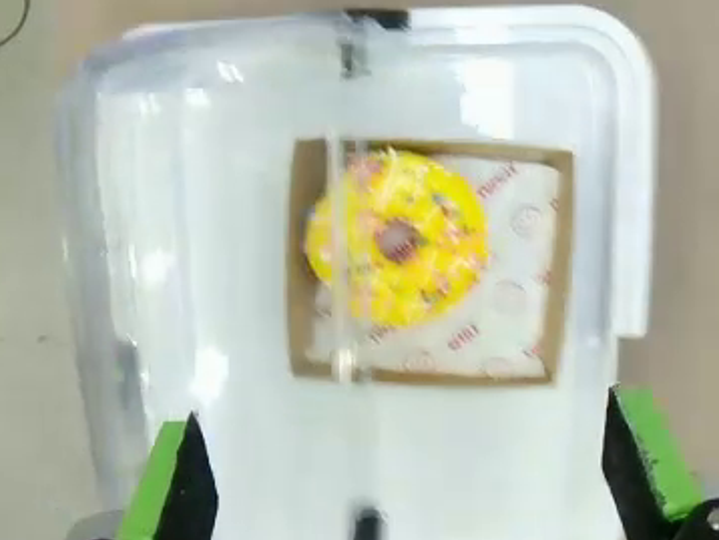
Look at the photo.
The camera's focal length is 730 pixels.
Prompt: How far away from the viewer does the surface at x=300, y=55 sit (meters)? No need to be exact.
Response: 0.38 meters.

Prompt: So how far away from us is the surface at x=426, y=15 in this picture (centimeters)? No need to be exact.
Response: The camera is 35 centimeters from the surface at x=426, y=15.

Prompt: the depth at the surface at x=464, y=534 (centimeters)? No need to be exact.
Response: Depth: 44 centimeters.

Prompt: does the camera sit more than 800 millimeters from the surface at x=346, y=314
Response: no

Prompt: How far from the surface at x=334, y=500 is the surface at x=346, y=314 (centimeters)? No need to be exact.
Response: My estimate is 13 centimeters.

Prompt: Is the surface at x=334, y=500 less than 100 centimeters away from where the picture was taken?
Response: yes

